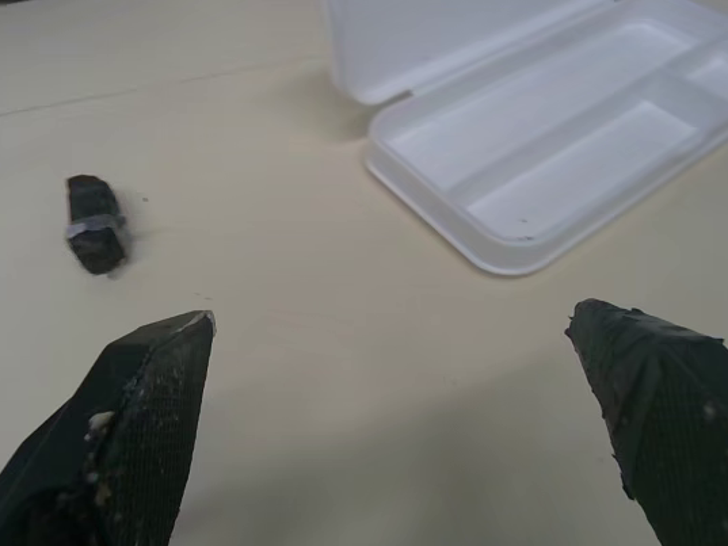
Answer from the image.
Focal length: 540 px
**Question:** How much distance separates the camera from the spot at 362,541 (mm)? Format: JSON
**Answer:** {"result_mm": 118}

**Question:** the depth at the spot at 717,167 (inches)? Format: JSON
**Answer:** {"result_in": 8.8}

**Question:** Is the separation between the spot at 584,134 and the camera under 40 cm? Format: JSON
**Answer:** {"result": true}

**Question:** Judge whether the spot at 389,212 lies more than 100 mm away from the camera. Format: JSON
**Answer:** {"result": true}

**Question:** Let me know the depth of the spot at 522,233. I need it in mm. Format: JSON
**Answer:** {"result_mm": 200}

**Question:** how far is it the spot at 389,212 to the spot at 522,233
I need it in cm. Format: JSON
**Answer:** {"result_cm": 5.0}

